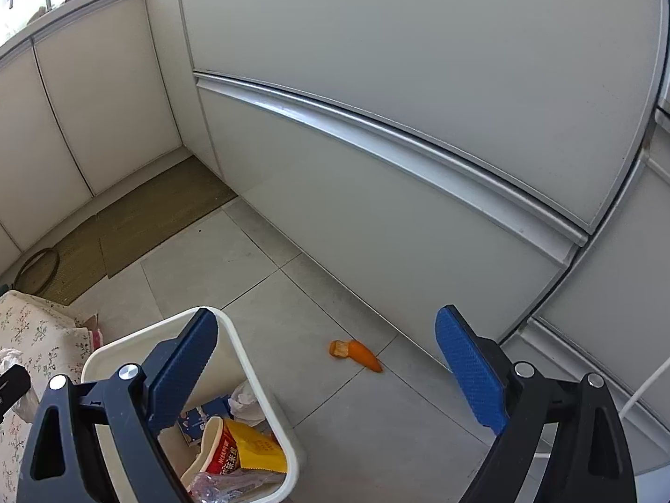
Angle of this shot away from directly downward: 39°
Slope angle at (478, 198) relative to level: 69°
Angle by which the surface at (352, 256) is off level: 89°
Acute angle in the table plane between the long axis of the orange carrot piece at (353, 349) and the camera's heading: 64°
